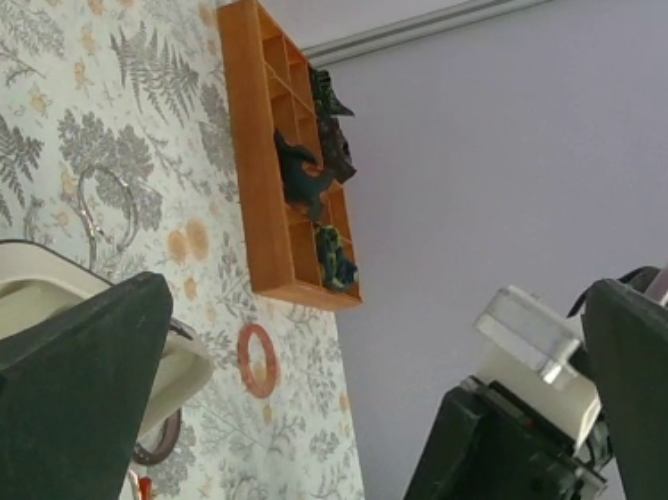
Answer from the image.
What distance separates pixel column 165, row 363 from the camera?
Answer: 37.6 centimetres
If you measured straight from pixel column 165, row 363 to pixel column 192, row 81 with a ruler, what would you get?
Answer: 41.5 centimetres
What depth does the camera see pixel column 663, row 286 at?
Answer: 28.9 centimetres
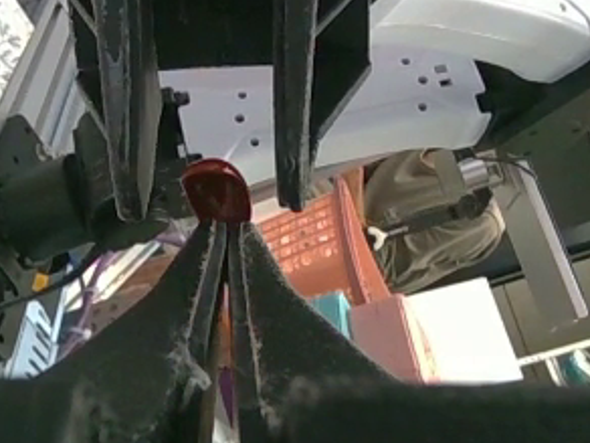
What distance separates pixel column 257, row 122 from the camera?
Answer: 49.3 centimetres
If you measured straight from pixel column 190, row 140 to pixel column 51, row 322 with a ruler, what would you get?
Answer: 18.6 centimetres
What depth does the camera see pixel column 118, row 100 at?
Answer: 14.9 centimetres
